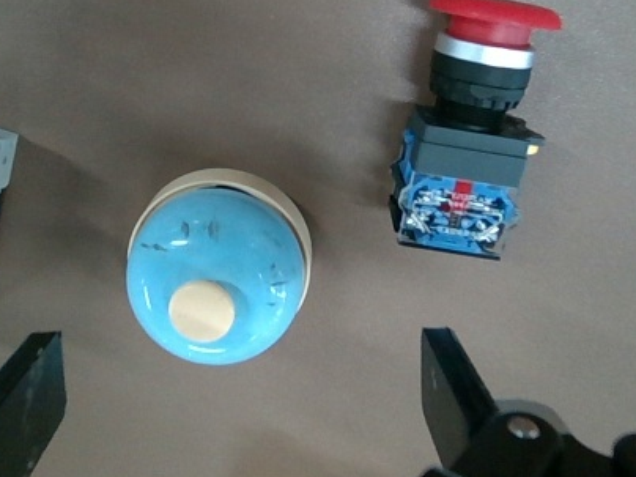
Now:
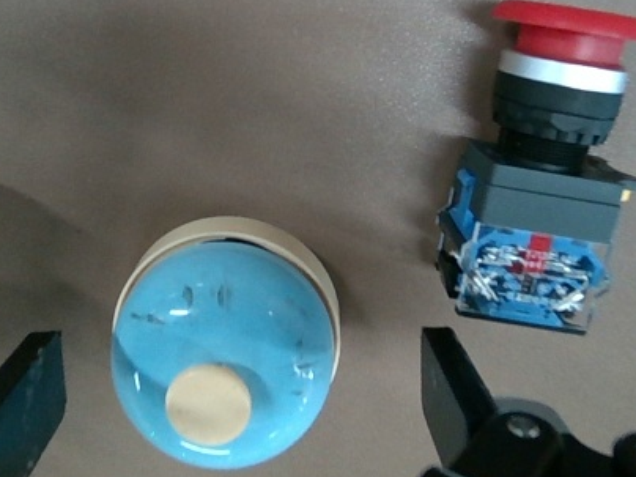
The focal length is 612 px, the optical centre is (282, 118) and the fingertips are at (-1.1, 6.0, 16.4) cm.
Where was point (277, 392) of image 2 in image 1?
[256, 303]
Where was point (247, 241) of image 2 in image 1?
[234, 188]
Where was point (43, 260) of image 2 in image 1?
[70, 204]
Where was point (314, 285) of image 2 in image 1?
[287, 222]
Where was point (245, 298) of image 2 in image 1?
[230, 232]
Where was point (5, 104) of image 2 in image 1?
[36, 77]
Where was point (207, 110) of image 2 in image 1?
[202, 80]
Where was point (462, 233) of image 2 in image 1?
[404, 180]
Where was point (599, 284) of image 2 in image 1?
[510, 219]
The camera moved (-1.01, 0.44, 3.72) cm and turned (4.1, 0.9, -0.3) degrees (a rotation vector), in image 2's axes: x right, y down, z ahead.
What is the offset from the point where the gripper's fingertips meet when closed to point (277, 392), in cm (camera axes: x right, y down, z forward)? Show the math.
In image 1: (256, 303)
Lens distortion: small
Corrected for the turn = (256, 303) rotated by (-4.1, -0.9, 0.3) degrees = (244, 352)
Parallax in y = 352 - 392 = -40 px
Pixels from centre = 352 - 118 = 234 px
Depth = (focal length * move down - pixels from centre * move ahead) / parallax = (612 * 0.44 - 234 * 3.72) / (-40) = (269.28 - 870.48) / (-40) = -601.2 / (-40) = 15.0 cm
Right of the camera = (x - centre x) * depth / focal length = (277 - 282) * 15.0 / 612 = -0.1 cm
Down from the camera = (y - centre y) * depth / focal length = (392 - 118) * 15.0 / 612 = 6.7 cm
Offset = (right, down, depth) - fingertips = (-0.1, 6.7, 15.0) - (-1.1, 6.0, 16.4) = (1.0, 0.7, -1.4) cm
Between the fingers? yes
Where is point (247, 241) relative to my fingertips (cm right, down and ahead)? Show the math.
In image 1: (234, 188)
Lens distortion: small
Corrected for the turn = (234, 188) rotated by (-4.1, -0.9, 0.3) degrees = (223, 233)
Parallax in x = 223 - 247 = -24 px
Pixels from centre = 223 - 282 = -59 px
Depth = (focal length * move right - pixels from centre * move ahead) / parallax = (612 * (-1.01) - (-59) * 3.72) / (-24) = (-618.12 - (-219.48)) / (-24) = -398.64 / (-24) = 16.6 cm
Right of the camera = (x - centre x) * depth / focal length = (247 - 282) * 16.6 / 612 = -0.9 cm
Down from the camera = (y - centre y) * depth / focal length = (241 - 118) * 16.6 / 612 = 3.3 cm
Offset = (right, down, depth) - fingertips = (-0.9, 3.3, 16.6) - (-1.1, 6.0, 16.4) = (0.2, -2.7, 0.2) cm
Between the fingers? no
